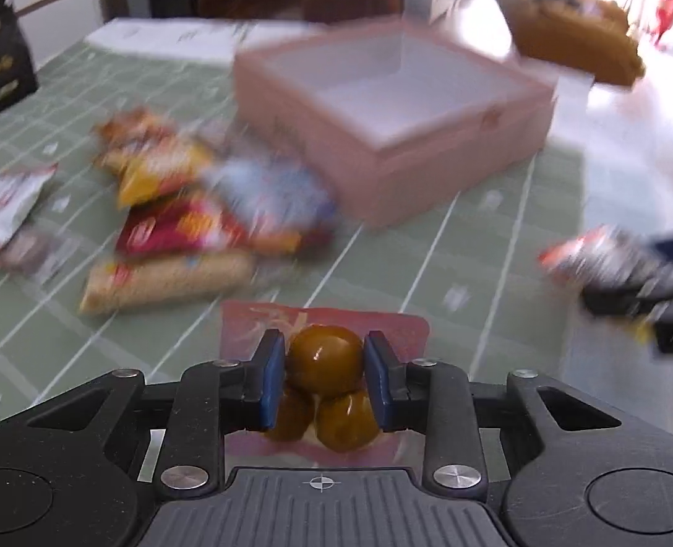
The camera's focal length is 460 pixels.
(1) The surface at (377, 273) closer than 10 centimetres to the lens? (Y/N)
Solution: N
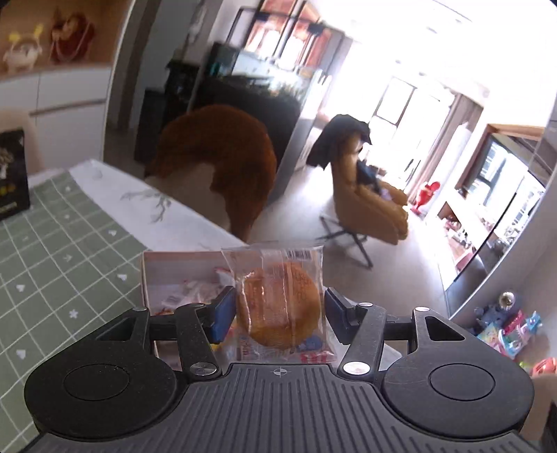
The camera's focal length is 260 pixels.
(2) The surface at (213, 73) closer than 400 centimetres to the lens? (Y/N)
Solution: Y
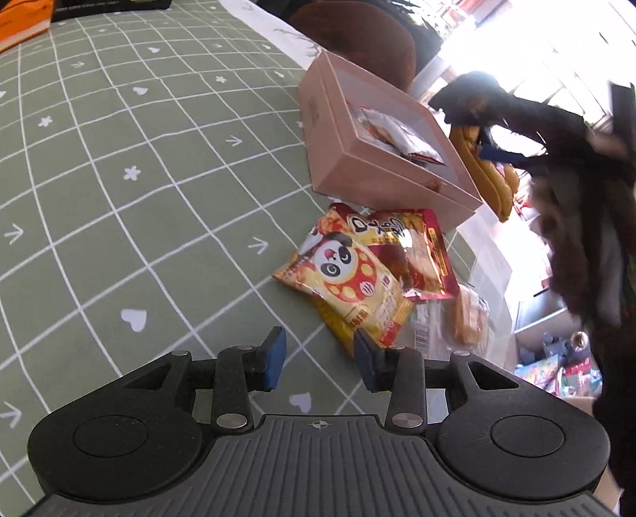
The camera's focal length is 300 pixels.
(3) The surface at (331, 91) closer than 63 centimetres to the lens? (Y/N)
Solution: Y
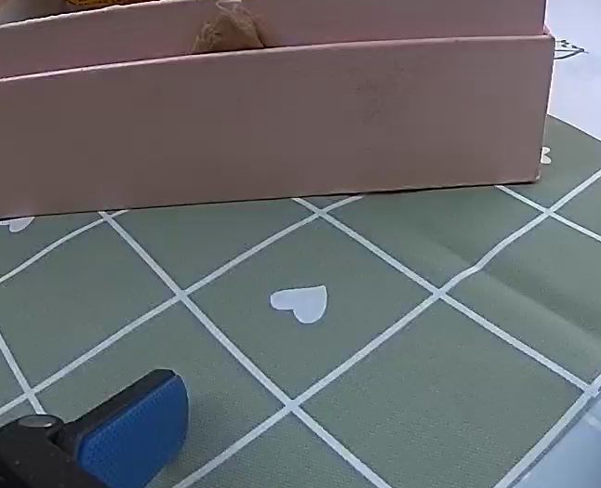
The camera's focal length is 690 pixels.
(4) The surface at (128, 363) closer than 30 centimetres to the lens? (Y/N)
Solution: Y
